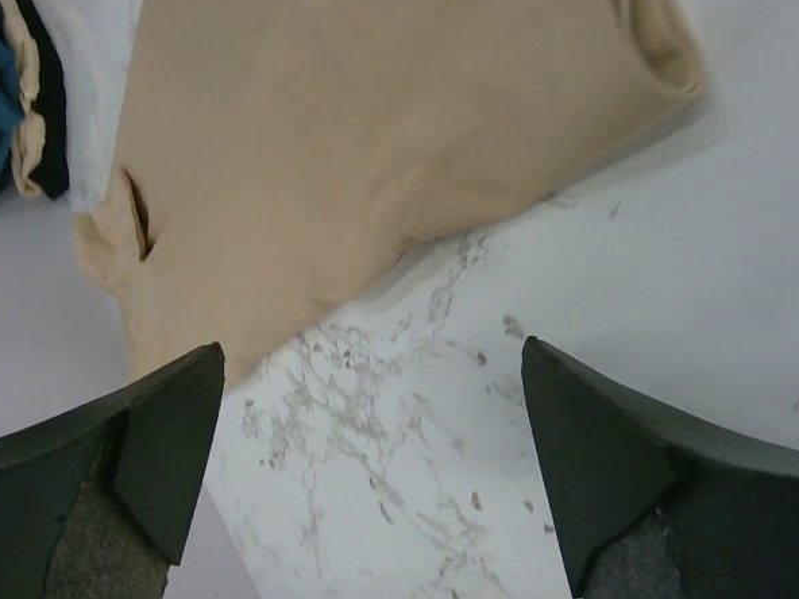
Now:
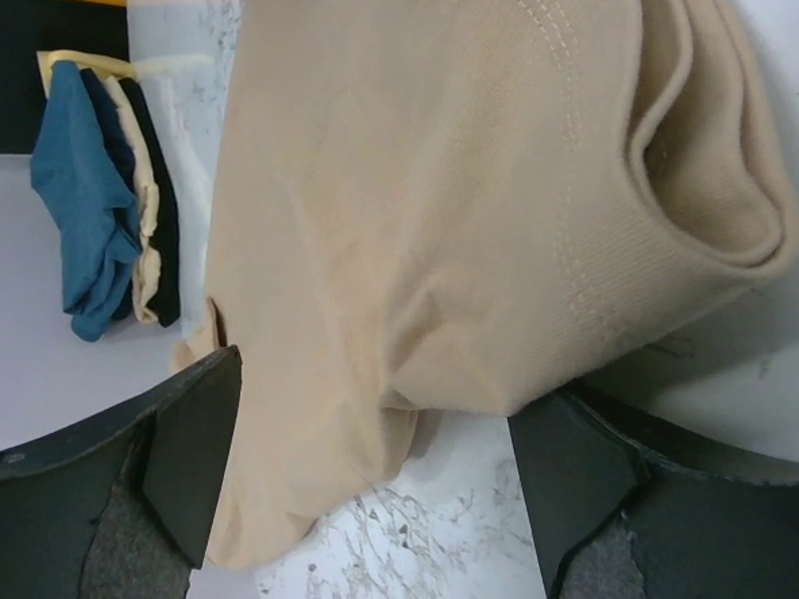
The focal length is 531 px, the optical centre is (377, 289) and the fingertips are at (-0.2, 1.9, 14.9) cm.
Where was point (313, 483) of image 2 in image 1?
[264, 328]
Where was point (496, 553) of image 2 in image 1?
[426, 356]
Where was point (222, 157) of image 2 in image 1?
[143, 17]
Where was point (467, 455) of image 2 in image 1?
[406, 289]
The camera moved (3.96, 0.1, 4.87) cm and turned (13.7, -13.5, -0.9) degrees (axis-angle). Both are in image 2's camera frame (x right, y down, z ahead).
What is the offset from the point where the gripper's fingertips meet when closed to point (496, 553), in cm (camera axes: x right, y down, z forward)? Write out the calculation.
Same point in image 1: (426, 356)
Lens distortion: small
Corrected for the turn = (426, 356) rotated by (-13.7, 13.5, 0.9) degrees = (563, 502)
Disparity in x = 563 - 496 = 67 px
Pixels from centre = 563 - 377 = 186 px
Depth = (focal length * move right - pixels from centre * move ahead) / disparity = (531 * 3.96 - 186 * 4.87) / 67 = (2102.76 - 905.82) / 67 = 1196.94 / 67 = 17.9 cm
Right of the camera ≈ 4.0 cm
Down from the camera ≈ 9.1 cm
Offset = (right, down, depth) - fingertips = (4.0, 9.1, 17.9) - (-0.2, 1.9, 14.9) = (4.2, 7.2, 3.0) cm
Would the fingertips close on that exact spot? no
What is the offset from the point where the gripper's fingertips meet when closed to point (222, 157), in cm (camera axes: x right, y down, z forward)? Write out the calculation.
Same point in image 1: (143, 17)
Lens distortion: small
Corrected for the turn = (143, 17) rotated by (-13.7, 13.5, 0.9) degrees = (296, 173)
Disparity in x = 296 - 222 = 74 px
Pixels from centre = 296 - 377 = -81 px
Depth = (focal length * move right - pixels from centre * move ahead) / disparity = (531 * 3.96 - (-81) * 4.87) / 74 = (2102.76 - (-394.47)) / 74 = 2497.23 / 74 = 33.7 cm
Right of the camera = (x - centre x) * depth / focal length = (222 - 377) * 33.7 / 531 = -9.8 cm
Down from the camera = (y - centre y) * depth / focal length = (157 - 289) * 33.7 / 531 = -8.4 cm
Offset = (right, down, depth) - fingertips = (-9.8, -8.4, 33.7) - (-0.2, 1.9, 14.9) = (-9.6, -10.3, 18.8) cm
Would the fingertips close on that exact spot? no
